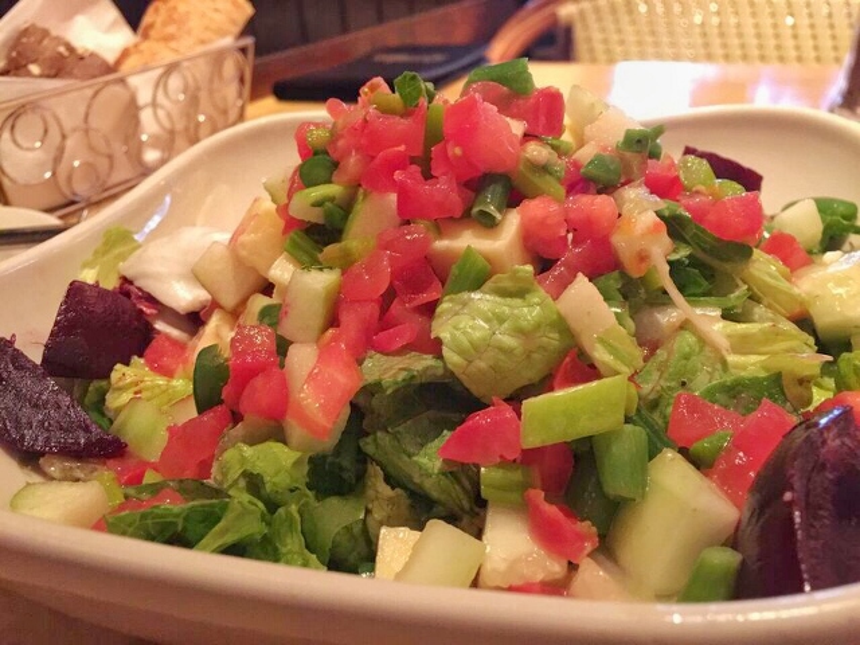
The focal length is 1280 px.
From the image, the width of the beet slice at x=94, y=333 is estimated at 2.5 centimeters.
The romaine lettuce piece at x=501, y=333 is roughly 2.4 centimeters across.
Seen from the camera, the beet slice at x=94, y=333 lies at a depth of 29.0 centimeters.
